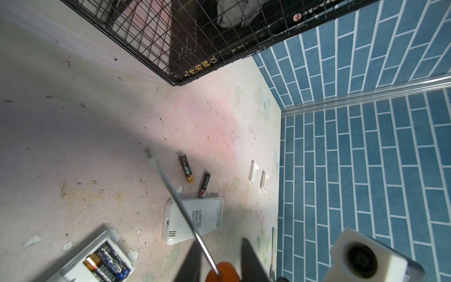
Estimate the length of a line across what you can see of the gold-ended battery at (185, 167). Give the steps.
Real size: about 4.6 cm
Edge pixels: (181, 154), (191, 182)
Apparent size = sqrt((191 - 181)^2 + (182 - 154)^2) = 30 px
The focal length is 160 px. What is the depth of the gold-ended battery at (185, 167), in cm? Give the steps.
Distance from the camera = focal length * real size / apparent size = 160 * 4.6 / 30 = 24.5 cm
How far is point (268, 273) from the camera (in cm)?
54.6
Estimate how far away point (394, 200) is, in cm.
51.6
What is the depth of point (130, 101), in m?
0.188
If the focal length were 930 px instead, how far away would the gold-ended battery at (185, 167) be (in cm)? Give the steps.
Distance from the camera = focal length * real size / apparent size = 930 * 4.6 / 30 = 142.6 cm
